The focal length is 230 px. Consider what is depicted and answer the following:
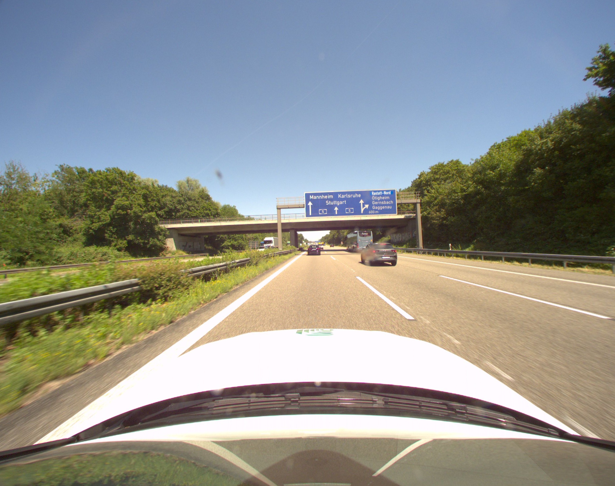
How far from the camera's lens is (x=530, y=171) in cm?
1729

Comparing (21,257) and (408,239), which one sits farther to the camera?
(408,239)

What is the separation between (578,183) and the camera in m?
14.4

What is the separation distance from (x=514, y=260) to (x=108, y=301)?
2344 cm

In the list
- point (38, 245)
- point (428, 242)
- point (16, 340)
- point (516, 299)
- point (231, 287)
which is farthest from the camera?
point (428, 242)

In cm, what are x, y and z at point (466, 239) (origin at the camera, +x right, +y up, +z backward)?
(1817, 21, -2703)

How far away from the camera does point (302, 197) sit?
31601 mm

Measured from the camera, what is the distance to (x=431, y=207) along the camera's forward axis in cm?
3371

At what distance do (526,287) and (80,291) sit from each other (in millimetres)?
11818

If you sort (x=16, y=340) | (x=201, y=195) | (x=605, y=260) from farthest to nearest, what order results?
(x=201, y=195)
(x=605, y=260)
(x=16, y=340)

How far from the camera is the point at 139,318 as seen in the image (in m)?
4.22

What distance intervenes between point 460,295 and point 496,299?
82 cm

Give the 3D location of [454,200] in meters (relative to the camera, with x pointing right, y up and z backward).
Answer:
(17.21, 4.91, -27.69)

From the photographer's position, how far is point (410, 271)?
40.1 ft

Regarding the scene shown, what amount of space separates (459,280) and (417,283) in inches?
72.7

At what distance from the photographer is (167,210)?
60.5m

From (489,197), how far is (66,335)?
30.5 m

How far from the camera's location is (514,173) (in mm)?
19686

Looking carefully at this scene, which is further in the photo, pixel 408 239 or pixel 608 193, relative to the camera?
pixel 408 239

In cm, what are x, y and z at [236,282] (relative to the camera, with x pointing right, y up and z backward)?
(-291, -158, -892)

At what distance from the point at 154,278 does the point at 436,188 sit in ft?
120

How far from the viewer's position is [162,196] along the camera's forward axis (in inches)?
2490

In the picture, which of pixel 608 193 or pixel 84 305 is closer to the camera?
pixel 84 305
